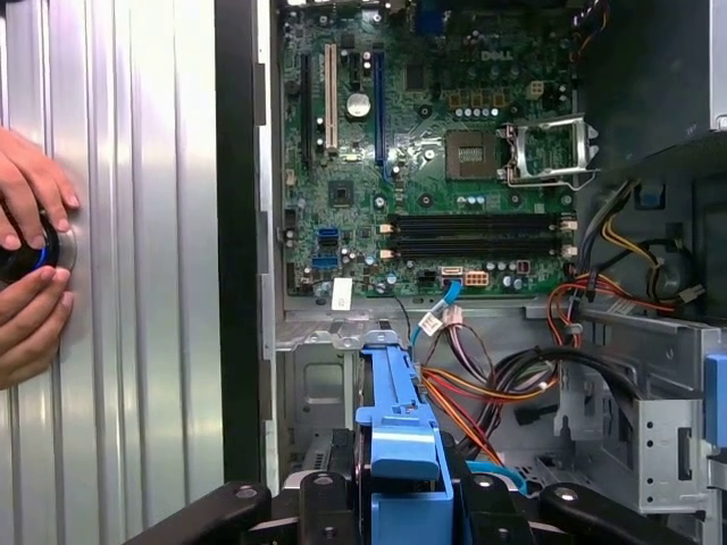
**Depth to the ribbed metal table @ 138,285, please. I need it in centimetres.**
Approx. 40.1 centimetres

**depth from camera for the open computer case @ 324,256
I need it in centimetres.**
Approx. 37.6 centimetres

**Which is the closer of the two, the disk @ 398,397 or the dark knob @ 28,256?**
The disk

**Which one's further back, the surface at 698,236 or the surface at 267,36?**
The surface at 698,236

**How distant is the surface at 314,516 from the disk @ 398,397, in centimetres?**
Approx. 7.2 centimetres

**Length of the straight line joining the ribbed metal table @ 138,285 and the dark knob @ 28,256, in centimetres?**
Approx. 8.4 centimetres

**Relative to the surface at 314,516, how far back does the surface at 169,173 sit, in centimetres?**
Approx. 30.6 centimetres

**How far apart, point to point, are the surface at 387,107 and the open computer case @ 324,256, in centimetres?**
Approx. 13.5 centimetres

